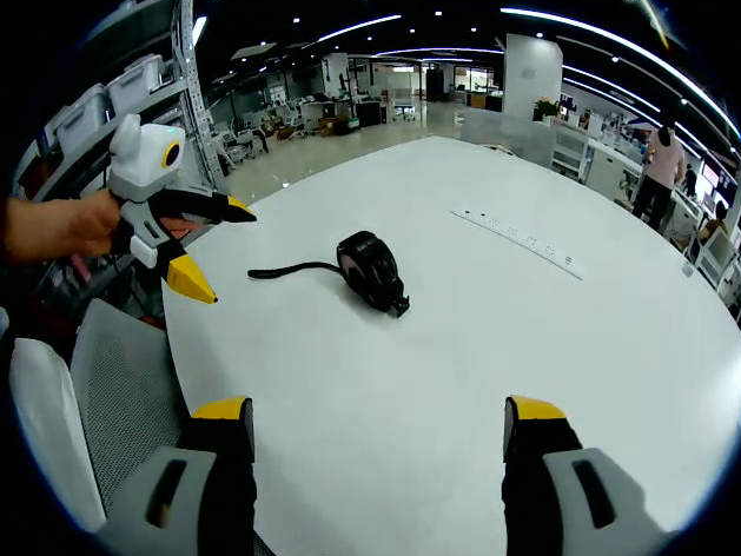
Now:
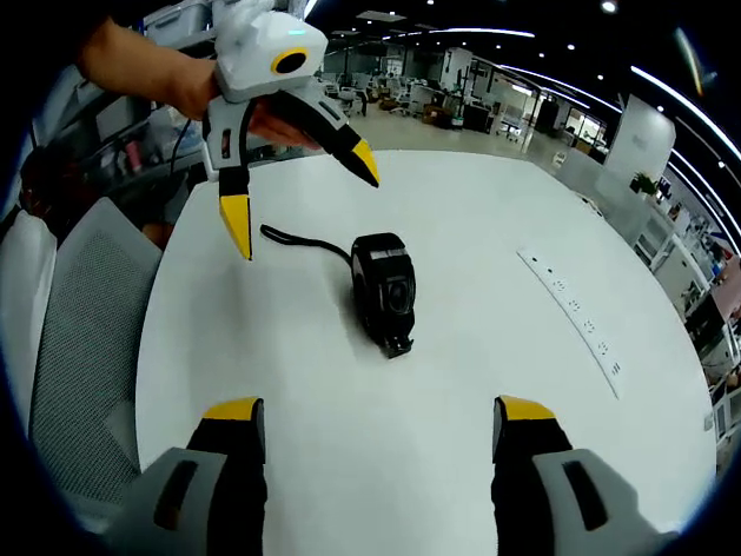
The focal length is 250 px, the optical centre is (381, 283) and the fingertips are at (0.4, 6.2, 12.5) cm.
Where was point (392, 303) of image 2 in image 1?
[384, 275]
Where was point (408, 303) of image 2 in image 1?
[393, 271]
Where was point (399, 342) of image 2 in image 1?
[399, 303]
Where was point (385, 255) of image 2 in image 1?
[365, 245]
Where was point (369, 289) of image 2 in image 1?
[364, 273]
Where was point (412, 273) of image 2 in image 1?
[388, 251]
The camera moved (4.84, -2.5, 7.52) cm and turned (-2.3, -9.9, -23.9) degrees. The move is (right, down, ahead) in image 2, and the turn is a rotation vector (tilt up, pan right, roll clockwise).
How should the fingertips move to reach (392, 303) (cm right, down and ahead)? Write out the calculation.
Same point in image 1: (384, 275)
Lens distortion: small
Corrected for the turn = (384, 275) rotated by (2.3, 9.9, 23.9) degrees = (432, 276)
Parallax in x = 432 - 392 = 40 px
Pixels from centre = 432 - 381 = 51 px
Depth = (focal length × move right - pixels from centre × move ahead) / parallax = (250 × 4.84 - 51 × 7.52) / 40 = (1210 - 383.52) / 40 = 826.48 / 40 = 20.7 cm
Right of the camera = (x - centre x) × depth / focal length = (392 - 381) × 20.7 / 250 = 0.9 cm
Down from the camera = (y - centre y) × depth / focal length = (303 - 283) × 20.7 / 250 = 1.7 cm
Offset = (right, down, depth) - fingertips = (0.9, 1.7, 20.7) - (0.4, 6.2, 12.5) = (0.5, -4.5, 8.2) cm
If I closed now, would that point be between the fingertips? no
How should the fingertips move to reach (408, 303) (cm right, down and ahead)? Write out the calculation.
Same point in image 1: (393, 271)
Lens distortion: small
Corrected for the turn = (393, 271) rotated by (2.3, 9.9, 23.9) degrees = (442, 276)
Parallax in x = 442 - 408 = 34 px
Pixels from centre = 442 - 381 = 61 px
Depth = (focal length × move right - pixels from centre × move ahead) / parallax = (250 × 4.84 - 61 × 7.52) / 34 = (1210 - 458.72) / 34 = 751.28 / 34 = 22.1 cm
Right of the camera = (x - centre x) × depth / focal length = (408 - 381) × 22.1 / 250 = 2.4 cm
Down from the camera = (y - centre y) × depth / focal length = (303 - 283) × 22.1 / 250 = 1.8 cm
Offset = (right, down, depth) - fingertips = (2.4, 1.8, 22.1) - (0.4, 6.2, 12.5) = (2.0, -4.4, 9.6) cm
If I closed now, would that point be between the fingertips? no
